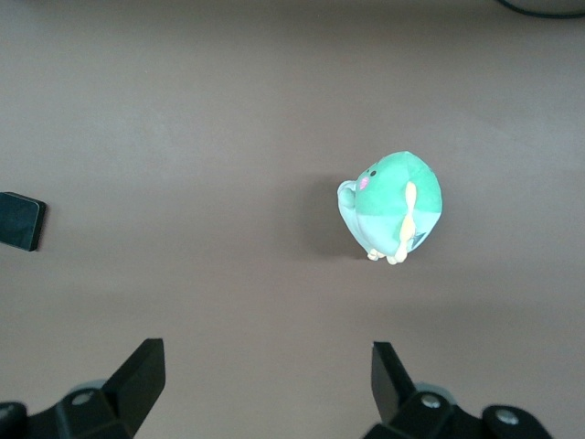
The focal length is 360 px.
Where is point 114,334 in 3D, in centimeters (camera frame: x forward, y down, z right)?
(60.3, 19.5, -30.9)

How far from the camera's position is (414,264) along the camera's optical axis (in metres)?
0.588

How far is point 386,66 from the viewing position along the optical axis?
0.561 m

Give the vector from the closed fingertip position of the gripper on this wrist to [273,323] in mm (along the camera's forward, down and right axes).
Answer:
(435, 113, -25)

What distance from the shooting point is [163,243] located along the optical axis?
590 mm

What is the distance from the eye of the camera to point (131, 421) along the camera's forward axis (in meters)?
0.121

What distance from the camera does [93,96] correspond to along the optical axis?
57.1 centimetres

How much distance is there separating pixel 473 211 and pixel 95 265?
2.090 ft

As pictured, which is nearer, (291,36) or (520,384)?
(291,36)

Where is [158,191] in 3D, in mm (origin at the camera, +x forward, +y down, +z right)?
(583, -48, -225)

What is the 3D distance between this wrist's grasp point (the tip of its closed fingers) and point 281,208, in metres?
0.427

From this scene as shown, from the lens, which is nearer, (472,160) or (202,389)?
(472,160)

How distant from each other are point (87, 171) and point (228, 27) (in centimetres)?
32.9

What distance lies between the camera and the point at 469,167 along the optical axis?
1.880ft

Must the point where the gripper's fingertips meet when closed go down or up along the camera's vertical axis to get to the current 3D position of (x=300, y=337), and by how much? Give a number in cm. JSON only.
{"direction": "down", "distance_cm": 13.9}

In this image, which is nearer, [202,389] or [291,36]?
[291,36]

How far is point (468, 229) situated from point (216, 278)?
427 mm

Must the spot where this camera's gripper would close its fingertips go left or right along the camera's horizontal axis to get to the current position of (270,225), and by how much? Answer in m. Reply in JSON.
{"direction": "left", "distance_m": 0.030}

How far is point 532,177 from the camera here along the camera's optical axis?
573 millimetres

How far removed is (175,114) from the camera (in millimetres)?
572

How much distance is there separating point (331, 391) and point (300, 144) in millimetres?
424

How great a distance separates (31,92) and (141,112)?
18.3 centimetres

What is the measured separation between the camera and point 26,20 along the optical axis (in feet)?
1.846

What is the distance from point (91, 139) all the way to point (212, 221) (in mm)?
239

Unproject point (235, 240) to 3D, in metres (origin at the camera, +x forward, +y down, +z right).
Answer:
(0.588, 0.033, -0.099)
